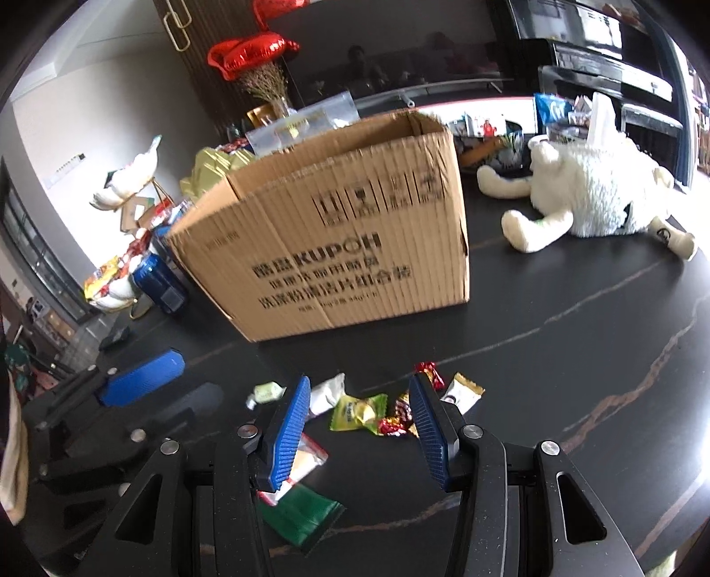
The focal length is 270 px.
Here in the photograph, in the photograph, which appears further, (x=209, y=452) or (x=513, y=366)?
(x=513, y=366)

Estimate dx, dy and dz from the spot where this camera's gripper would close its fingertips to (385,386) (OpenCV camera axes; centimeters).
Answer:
(2.0, 2.9, 8.5)

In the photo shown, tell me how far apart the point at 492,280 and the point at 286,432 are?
236 mm

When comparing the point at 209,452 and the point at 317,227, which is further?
the point at 317,227

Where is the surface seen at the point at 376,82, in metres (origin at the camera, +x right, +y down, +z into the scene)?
(0.095, -1.240, 1.146)

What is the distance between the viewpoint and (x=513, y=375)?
0.183m

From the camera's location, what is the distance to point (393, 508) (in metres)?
0.148

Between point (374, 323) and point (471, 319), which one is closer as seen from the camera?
point (471, 319)

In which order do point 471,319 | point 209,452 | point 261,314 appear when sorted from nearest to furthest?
point 209,452, point 471,319, point 261,314

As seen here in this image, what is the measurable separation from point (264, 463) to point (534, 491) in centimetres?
8.0

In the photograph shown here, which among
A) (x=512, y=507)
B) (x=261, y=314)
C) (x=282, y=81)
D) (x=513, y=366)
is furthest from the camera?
(x=282, y=81)

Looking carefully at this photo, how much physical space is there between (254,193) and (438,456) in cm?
17.2

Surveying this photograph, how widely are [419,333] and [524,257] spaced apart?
5.73 inches

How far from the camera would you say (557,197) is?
23.2 centimetres

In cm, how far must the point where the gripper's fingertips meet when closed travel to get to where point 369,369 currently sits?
10.1

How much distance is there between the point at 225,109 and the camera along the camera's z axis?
1268mm

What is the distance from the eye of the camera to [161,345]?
35.9 centimetres

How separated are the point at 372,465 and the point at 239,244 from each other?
19.0 centimetres

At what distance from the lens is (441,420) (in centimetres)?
8.2

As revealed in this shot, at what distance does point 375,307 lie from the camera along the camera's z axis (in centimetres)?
23.7

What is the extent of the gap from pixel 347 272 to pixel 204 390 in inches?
8.62

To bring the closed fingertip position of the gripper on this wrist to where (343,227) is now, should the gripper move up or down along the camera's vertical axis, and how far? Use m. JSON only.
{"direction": "up", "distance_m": 0.088}

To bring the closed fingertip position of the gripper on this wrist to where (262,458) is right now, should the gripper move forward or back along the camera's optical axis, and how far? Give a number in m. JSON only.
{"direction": "back", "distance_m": 0.061}

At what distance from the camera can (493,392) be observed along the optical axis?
180 millimetres

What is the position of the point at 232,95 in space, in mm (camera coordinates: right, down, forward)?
(-795, -1316, 1191)

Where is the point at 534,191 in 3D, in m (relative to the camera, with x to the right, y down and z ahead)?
(0.225, -0.146, 0.275)

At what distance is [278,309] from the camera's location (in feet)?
0.794
